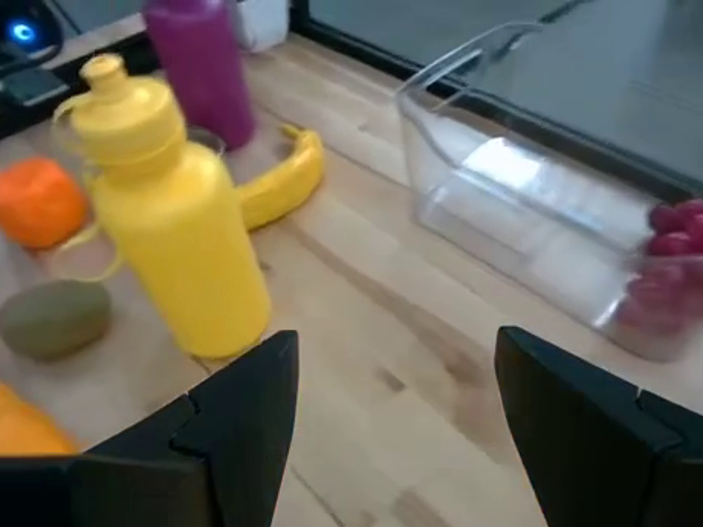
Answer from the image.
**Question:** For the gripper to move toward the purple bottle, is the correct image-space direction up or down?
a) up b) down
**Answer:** a

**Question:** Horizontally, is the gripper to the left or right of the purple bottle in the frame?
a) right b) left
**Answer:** a

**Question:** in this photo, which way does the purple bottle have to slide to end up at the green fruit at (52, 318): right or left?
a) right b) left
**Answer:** b

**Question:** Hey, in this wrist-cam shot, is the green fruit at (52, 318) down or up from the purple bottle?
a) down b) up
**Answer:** a

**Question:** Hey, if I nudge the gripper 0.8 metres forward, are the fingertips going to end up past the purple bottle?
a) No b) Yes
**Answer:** b

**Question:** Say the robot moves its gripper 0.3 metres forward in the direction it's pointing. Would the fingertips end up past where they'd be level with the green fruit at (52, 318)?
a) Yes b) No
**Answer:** a

